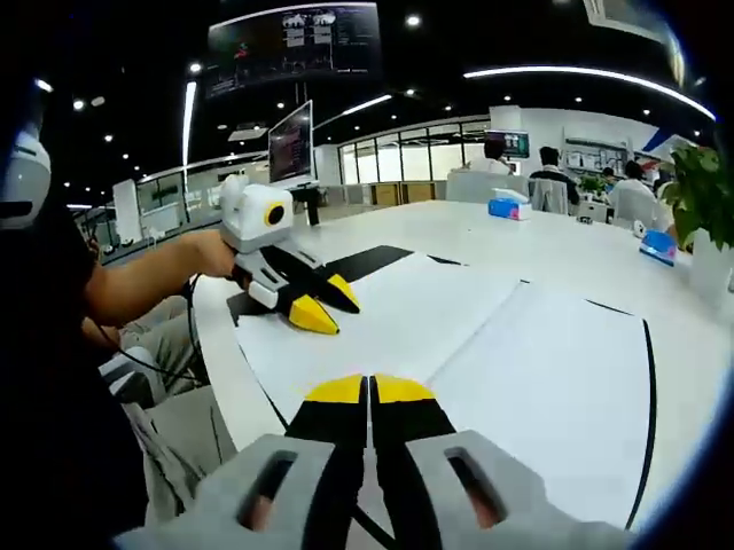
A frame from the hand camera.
please estimate depth for the spot at pixel (239, 237)
[A] 51 millimetres
[B] 25 millimetres
[C] 106 millimetres
[D] 219 millimetres

D

please estimate depth for the spot at pixel (340, 156)
[A] 5491 millimetres
[B] 11439 millimetres
[C] 23830 millimetres

A

please estimate depth for the spot at pixel (267, 394)
[A] 154 millimetres
[B] 42 millimetres
[C] 296 millimetres
[D] 80 millimetres

A

please estimate depth for the spot at pixel (276, 104)
[A] 2166 millimetres
[B] 3655 millimetres
[C] 6168 millimetres
[D] 10407 millimetres

B

please estimate depth for the spot at pixel (368, 469)
[A] 97 millimetres
[B] 65 millimetres
[C] 44 millimetres

A

